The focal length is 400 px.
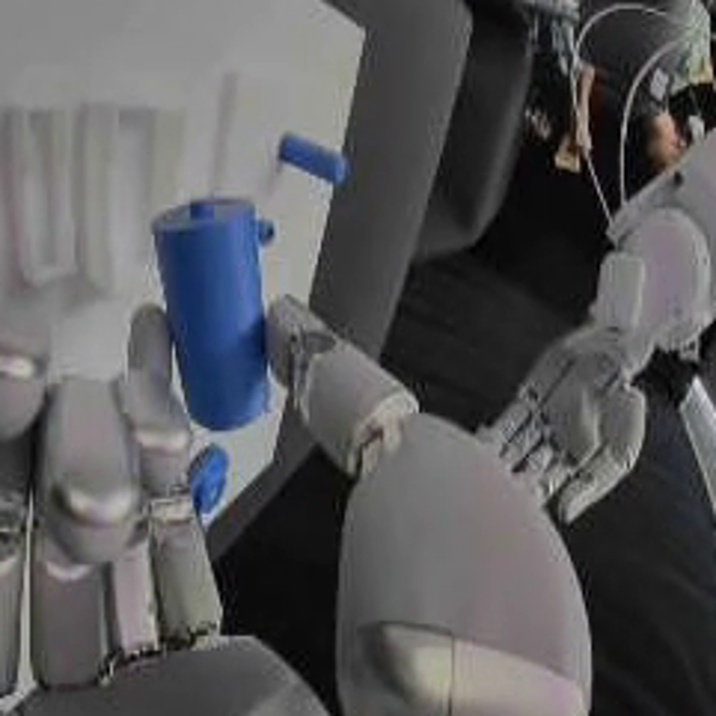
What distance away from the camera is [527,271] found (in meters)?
3.126

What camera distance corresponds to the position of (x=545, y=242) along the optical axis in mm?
3011

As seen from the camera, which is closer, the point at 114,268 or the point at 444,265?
the point at 114,268

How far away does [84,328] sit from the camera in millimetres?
156

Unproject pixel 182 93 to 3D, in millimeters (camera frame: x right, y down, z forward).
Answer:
(-75, -103, 162)

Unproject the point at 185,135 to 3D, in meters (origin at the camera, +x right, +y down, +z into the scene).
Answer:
(-0.078, -0.090, 0.173)

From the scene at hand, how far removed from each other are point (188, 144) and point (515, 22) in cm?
140.7

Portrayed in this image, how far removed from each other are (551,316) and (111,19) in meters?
3.291

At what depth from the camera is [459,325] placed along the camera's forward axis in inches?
95.98

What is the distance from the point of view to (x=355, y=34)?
284 mm

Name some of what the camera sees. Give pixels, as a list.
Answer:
- blue cylinder (215, 310)

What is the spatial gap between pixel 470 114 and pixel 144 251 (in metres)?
1.387

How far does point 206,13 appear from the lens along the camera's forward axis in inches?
6.15

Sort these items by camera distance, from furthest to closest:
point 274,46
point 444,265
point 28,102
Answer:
point 444,265 → point 274,46 → point 28,102

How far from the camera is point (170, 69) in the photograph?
151mm

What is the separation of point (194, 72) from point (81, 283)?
9.7cm

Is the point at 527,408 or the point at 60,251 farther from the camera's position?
the point at 527,408

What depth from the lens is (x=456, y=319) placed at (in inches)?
96.85
